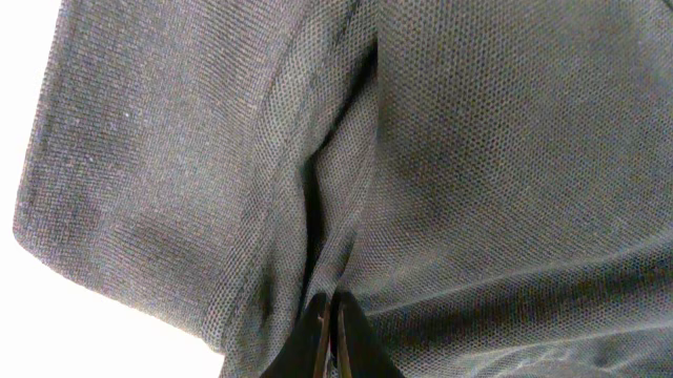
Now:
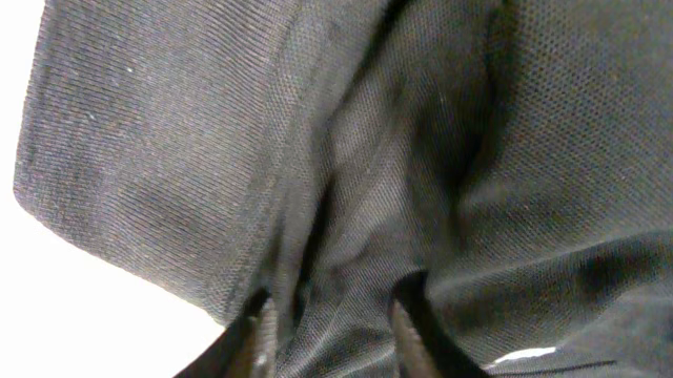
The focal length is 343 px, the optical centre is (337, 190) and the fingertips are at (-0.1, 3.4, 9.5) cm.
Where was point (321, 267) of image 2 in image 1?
[309, 296]
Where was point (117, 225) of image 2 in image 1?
[114, 259]
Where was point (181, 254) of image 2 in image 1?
[178, 285]
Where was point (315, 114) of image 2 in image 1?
[300, 155]
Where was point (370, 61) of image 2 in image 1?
[350, 106]
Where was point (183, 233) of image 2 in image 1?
[180, 265]
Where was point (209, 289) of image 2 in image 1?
[206, 317]
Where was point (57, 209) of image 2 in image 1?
[55, 246]
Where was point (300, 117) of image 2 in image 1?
[286, 157]
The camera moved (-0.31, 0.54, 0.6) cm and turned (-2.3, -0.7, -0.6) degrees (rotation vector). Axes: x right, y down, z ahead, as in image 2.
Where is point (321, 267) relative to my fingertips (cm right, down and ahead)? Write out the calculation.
Match in image 1: (309, 296)
Lens distortion: small
Corrected for the turn = (309, 296) rotated by (2.3, 0.7, 0.6) degrees = (312, 281)
Shift in y = 281 - 267 = 14 px
Pixels from centre = 281 - 190 = 91 px
Depth = (focal length × move down - pixels from centre × move ahead) / shift = (343 × 0.54 - 91 × 0.6) / 14 = (185.22 - 54.6) / 14 = 130.62 / 14 = 9.3 cm
Right of the camera = (x - centre x) × depth / focal length = (321 - 337) × 9.3 / 343 = -0.4 cm
Down from the camera = (y - centre y) × depth / focal length = (267 - 190) × 9.3 / 343 = 2.1 cm
Offset = (right, down, depth) - fingertips = (-0.4, 2.1, 9.3) - (-0.1, 3.4, 9.5) = (-0.3, -1.3, -0.2) cm
Between the fingers? maybe
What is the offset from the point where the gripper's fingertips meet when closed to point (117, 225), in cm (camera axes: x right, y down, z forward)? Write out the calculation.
Match in image 1: (114, 259)
Lens distortion: small
Corrected for the turn = (114, 259) rotated by (2.3, 0.7, 0.6) degrees = (121, 242)
Shift in y = 242 - 225 = 17 px
Pixels from centre = 242 - 190 = 52 px
Depth = (focal length × move down - pixels from centre × move ahead) / shift = (343 × 0.54 - 52 × 0.6) / 17 = (185.22 - 31.2) / 17 = 154.02 / 17 = 9.1 cm
Right of the camera = (x - centre x) × depth / focal length = (117 - 337) × 9.1 / 343 = -5.8 cm
Down from the camera = (y - centre y) × depth / focal length = (225 - 190) × 9.1 / 343 = 0.9 cm
Offset = (right, down, depth) - fingertips = (-5.8, 0.9, 9.1) - (-0.1, 3.4, 9.5) = (-5.7, -2.5, -0.4) cm
Between the fingers? no
